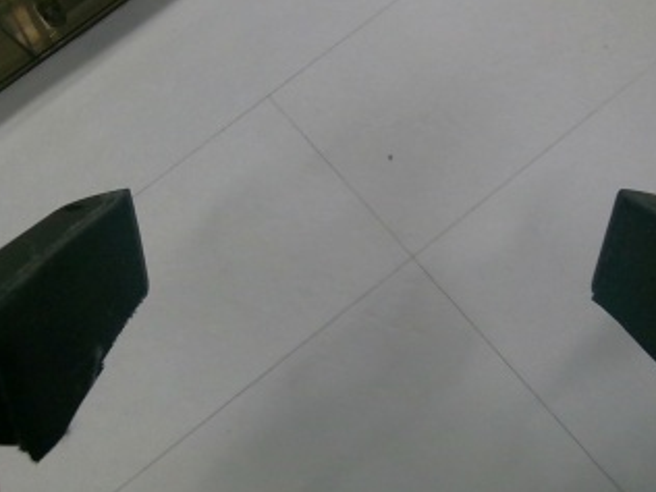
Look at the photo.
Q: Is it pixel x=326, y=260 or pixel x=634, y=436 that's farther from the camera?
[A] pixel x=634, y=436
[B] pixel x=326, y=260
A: B
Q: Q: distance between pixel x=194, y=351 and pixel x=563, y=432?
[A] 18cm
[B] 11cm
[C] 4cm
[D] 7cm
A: B
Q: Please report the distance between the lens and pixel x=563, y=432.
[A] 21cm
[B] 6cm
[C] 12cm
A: C
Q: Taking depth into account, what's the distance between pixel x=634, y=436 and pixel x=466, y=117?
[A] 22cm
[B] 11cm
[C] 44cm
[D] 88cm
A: B
